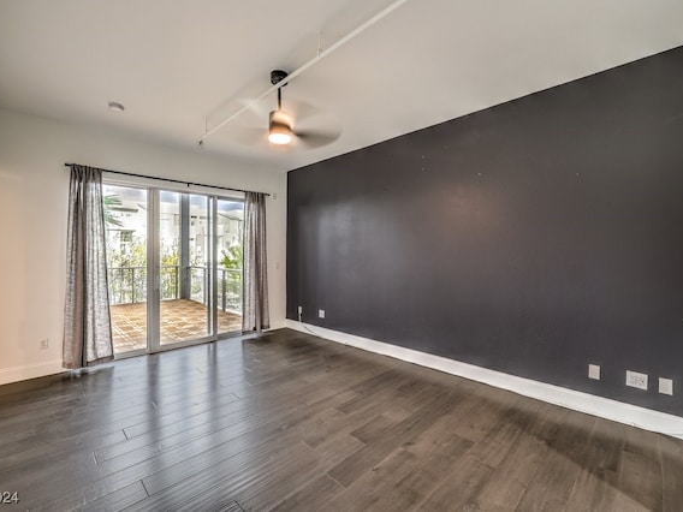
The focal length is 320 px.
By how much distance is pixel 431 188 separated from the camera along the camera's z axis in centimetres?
383

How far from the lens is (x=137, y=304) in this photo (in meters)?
4.23

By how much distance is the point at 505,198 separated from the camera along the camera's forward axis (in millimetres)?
3240

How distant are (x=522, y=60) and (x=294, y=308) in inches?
178

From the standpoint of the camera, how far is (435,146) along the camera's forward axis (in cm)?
378

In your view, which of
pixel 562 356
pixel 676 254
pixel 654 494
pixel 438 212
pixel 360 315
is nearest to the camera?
pixel 654 494

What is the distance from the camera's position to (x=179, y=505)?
1702 millimetres

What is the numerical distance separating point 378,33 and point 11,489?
11.6 feet

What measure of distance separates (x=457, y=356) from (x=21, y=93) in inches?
197

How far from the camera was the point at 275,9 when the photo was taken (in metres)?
1.95

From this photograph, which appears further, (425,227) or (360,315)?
(360,315)

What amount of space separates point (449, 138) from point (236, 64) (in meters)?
2.35

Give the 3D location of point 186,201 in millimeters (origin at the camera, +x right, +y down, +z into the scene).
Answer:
(-2232, -789, 4605)

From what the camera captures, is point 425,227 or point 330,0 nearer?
point 330,0

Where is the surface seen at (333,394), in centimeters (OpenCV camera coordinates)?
(-8, 132, 307)

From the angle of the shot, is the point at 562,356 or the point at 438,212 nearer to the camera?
the point at 562,356

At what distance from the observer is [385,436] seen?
2.38 meters

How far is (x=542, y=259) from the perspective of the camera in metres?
3.00

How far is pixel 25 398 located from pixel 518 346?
4614 millimetres

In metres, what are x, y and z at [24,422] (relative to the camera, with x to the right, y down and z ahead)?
(-2.47, 1.30, 2.47)

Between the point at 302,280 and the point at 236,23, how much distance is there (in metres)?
3.90

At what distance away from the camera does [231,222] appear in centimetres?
511

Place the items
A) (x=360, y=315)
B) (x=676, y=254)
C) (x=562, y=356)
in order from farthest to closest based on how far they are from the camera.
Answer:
1. (x=360, y=315)
2. (x=562, y=356)
3. (x=676, y=254)
